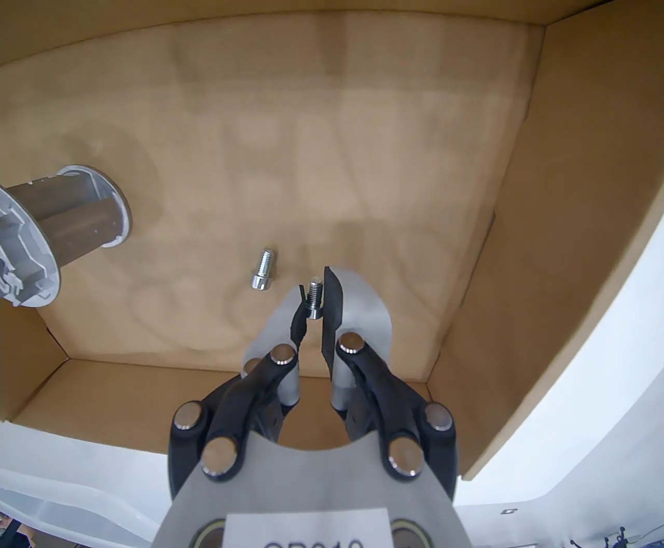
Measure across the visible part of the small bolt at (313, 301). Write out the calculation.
Real size: about 2.1 cm
Endpoints: (313, 319), (315, 277)
Size in pixels = sqrt((315 - 313)^2 + (319 - 277)^2) = 42 px
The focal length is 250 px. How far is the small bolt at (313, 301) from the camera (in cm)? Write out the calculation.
Depth = focal length * real size / size in pixels = 250 * 2.1 / 42 = 12.5 cm
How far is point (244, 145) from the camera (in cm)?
11.9
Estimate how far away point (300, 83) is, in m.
0.105
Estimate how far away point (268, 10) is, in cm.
8.9
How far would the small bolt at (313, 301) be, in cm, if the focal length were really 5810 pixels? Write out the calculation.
Depth = focal length * real size / size in pixels = 5810 * 2.1 / 42 = 290.5 cm
